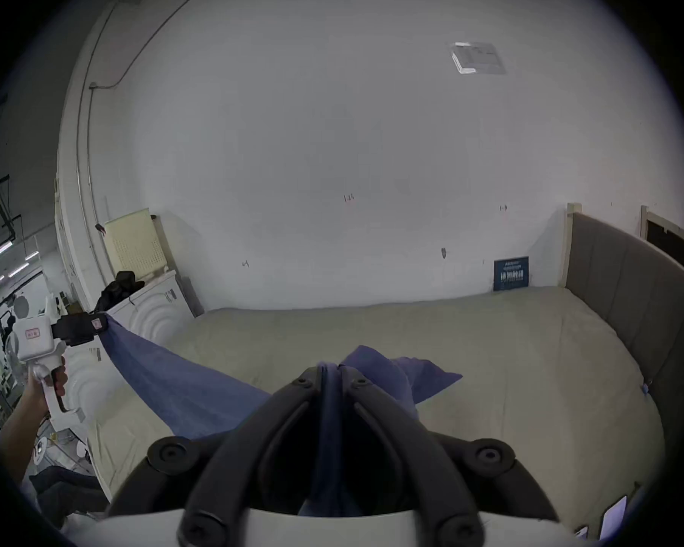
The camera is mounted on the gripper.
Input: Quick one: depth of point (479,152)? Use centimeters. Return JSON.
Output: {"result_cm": 61.3}
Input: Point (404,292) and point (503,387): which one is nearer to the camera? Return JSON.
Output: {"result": "point (503,387)"}
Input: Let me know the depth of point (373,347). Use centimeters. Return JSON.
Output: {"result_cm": 66.9}
